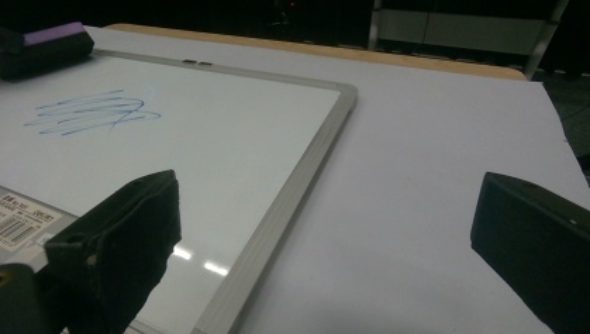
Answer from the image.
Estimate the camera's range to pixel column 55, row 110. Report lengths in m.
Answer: 0.315m
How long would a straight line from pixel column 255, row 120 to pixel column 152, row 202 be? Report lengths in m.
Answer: 0.225m
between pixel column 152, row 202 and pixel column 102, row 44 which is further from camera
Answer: pixel column 102, row 44
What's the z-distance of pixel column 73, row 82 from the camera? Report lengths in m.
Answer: 0.366m
